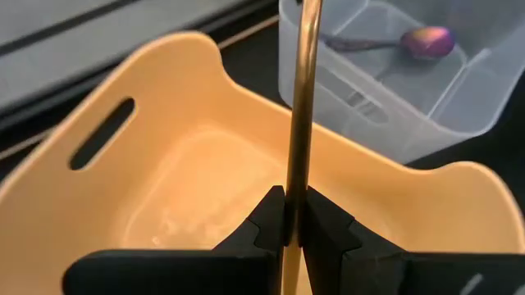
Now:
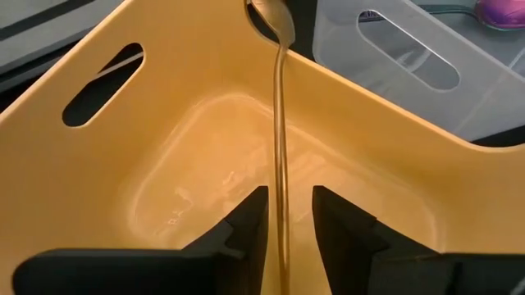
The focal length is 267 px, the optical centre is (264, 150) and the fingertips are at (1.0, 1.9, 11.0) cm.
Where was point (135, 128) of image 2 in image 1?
[127, 165]
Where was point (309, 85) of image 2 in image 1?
[276, 123]
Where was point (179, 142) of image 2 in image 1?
[166, 175]
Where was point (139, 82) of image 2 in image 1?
[133, 128]
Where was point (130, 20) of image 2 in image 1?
[127, 81]
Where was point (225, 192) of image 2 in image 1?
[207, 217]
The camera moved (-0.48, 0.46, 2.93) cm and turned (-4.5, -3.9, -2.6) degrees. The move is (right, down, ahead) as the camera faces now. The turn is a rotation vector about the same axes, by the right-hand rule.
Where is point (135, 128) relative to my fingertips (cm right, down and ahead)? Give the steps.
Same point in image 1: (127, 165)
Lens distortion: small
Without the rotation = (127, 165) rotated by (4.5, 3.9, 2.6) degrees = (149, 138)
Parallax in x = 149 - 135 = 14 px
Pixels from centre = 149 - 264 = -115 px
Depth = (focal length × move right - pixels from centre × move ahead) / parallax = (267 × (-0.48) - (-115) × 2.93) / 14 = (-128.16 - (-336.95)) / 14 = 208.79 / 14 = 14.9 cm
Right of the camera = (x - centre x) × depth / focal length = (135 - 264) × 14.9 / 267 = -7.2 cm
Down from the camera = (y - centre y) × depth / focal length = (128 - 150) × 14.9 / 267 = -1.2 cm
Offset = (right, down, depth) - fingertips = (-7.2, -1.2, 14.9) - (1.0, 1.9, 11.0) = (-8.2, -3.1, 3.9) cm
Would the fingertips close on that exact spot? no
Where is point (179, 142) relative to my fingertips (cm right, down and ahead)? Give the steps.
Same point in image 1: (166, 175)
Lens distortion: small
Without the rotation = (166, 175) rotated by (4.5, 3.9, 2.6) degrees = (186, 150)
Parallax in y = 150 - 142 = 8 px, too small to triangulate
Depth ≈ 16.6 cm
Right of the camera ≈ -5.4 cm
Down from the camera ≈ -0.4 cm
Offset = (right, down, depth) - fingertips = (-5.4, -0.4, 16.6) - (1.0, 1.9, 11.0) = (-6.4, -2.3, 5.6) cm
Would the fingertips close on that exact spot? no
